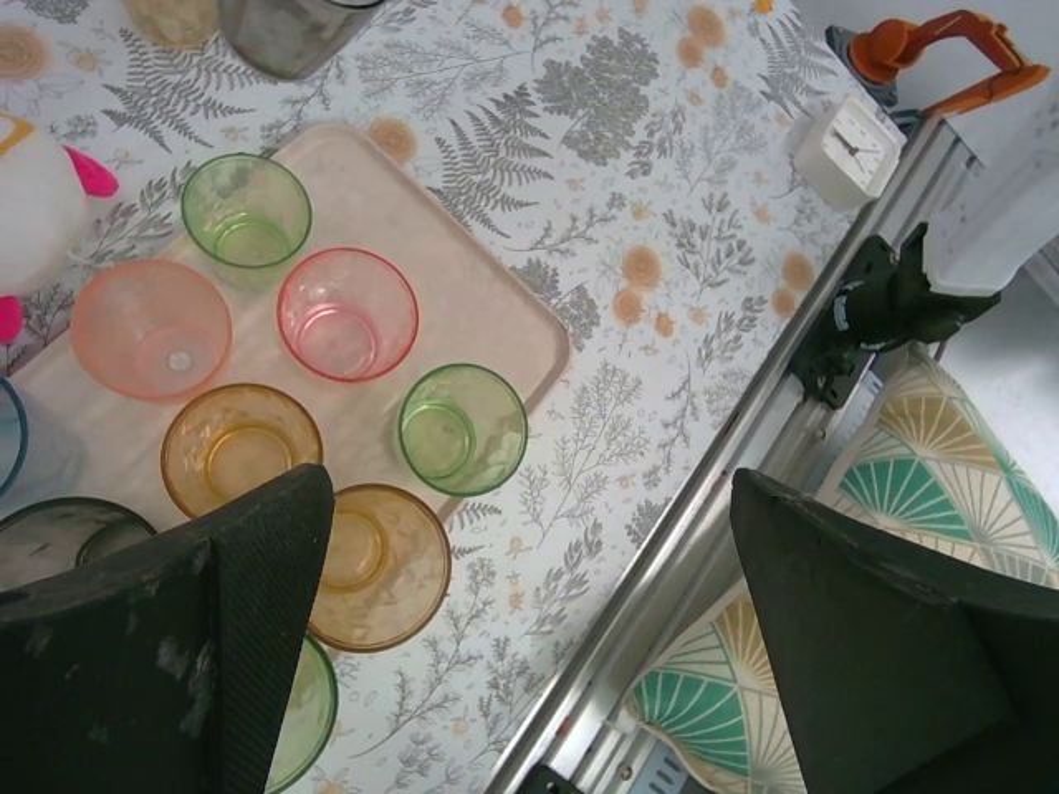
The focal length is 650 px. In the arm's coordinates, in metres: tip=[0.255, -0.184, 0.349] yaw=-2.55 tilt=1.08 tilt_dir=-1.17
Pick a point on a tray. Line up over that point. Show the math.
Tray: at (480, 318)
Where the gripper would land: (400, 499)
Gap right in the image ≈ 0.077 m
Gap up in the image ≈ 0.146 m
Image right, in the arm's axes = (cos(yaw), sin(yaw)) = (cos(-2.55), sin(-2.55)) = (-0.830, -0.558)
Image up, in the arm's axes = (-sin(yaw), cos(yaw)) = (0.558, -0.830)
Move = gap right × image right + gap up × image up = 0.077 × (-0.830, -0.558) + 0.146 × (0.558, -0.830) = (0.018, -0.164) m
Target = tip + move = (0.255, -0.184) + (0.018, -0.164) = (0.273, -0.348) m
Length of the move = √(0.018² + (-0.164)²) = 0.165 m
Lined up before moving (within 0.02 m)? 0.165 ≥ 0.02, so no
